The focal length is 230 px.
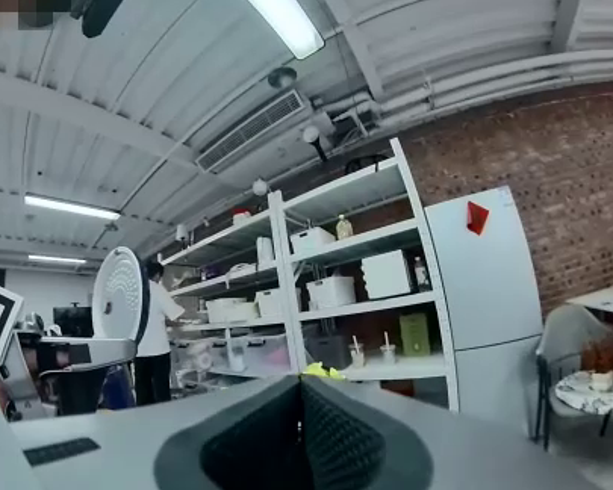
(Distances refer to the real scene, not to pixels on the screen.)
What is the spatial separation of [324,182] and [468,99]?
1535mm

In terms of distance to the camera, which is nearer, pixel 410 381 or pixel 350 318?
pixel 410 381

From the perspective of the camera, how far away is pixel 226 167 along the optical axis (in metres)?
2.29

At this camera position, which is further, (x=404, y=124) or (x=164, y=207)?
(x=164, y=207)

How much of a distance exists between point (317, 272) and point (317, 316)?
68.2cm

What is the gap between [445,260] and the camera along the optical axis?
1172 mm

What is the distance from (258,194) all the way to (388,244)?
117.6 centimetres

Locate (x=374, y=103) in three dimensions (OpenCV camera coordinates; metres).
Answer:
(0.569, -1.193, 1.743)

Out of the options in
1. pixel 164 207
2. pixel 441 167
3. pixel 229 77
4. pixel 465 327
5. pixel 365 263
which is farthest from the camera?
pixel 164 207

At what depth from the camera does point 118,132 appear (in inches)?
62.14

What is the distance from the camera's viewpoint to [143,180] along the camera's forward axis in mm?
2215

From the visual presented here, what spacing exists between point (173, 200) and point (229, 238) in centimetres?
171.4

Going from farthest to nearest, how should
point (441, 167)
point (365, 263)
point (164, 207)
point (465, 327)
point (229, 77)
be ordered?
1. point (164, 207)
2. point (441, 167)
3. point (229, 77)
4. point (365, 263)
5. point (465, 327)

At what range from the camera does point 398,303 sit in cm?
123.0

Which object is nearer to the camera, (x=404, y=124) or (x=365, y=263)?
(x=365, y=263)

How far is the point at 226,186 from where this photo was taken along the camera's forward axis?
121.04 inches

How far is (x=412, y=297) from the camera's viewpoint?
1.20 metres

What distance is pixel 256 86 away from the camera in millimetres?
1750

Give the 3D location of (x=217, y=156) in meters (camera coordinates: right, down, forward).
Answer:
(-0.884, -0.898, 2.145)

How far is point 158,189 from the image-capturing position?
2.81 metres

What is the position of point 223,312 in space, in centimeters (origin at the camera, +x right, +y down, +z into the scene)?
(-71.1, 56.9, 182.3)

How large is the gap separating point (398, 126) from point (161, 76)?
80.90 inches

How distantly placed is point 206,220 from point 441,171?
2473 millimetres
